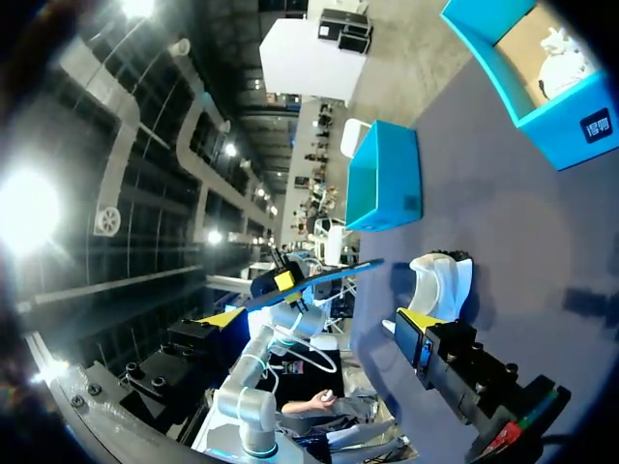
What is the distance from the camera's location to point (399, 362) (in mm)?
514

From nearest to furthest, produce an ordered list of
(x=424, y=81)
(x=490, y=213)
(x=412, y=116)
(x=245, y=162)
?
(x=490, y=213) → (x=424, y=81) → (x=412, y=116) → (x=245, y=162)

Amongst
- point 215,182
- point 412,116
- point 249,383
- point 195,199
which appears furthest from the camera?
point 215,182

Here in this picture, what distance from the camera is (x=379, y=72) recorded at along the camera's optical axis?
2808 millimetres

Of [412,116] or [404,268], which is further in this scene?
[412,116]

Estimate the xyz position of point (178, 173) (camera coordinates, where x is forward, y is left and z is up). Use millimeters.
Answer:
(4561, 4150, 1844)

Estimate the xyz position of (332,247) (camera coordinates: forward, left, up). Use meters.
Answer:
(2.249, -0.101, -0.113)

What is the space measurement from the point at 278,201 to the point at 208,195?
8.792 feet

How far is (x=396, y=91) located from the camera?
87.74 inches

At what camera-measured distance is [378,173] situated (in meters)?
0.514

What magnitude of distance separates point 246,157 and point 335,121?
367.8cm

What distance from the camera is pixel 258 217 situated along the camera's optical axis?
297.66 inches

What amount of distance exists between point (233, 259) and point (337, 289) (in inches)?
221.28

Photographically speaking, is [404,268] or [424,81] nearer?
[404,268]

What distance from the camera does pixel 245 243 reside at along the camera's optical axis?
7.398m

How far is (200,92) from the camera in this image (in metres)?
4.041

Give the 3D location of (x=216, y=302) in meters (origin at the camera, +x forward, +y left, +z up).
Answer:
(6.592, 3.988, -2.402)

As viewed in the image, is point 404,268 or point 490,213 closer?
point 490,213

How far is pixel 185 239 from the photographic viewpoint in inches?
210.88

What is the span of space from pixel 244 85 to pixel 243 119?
5.059ft

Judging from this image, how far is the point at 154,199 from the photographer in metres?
3.847

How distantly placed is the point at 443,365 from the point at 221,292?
792.0 centimetres

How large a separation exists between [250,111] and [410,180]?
7942 mm
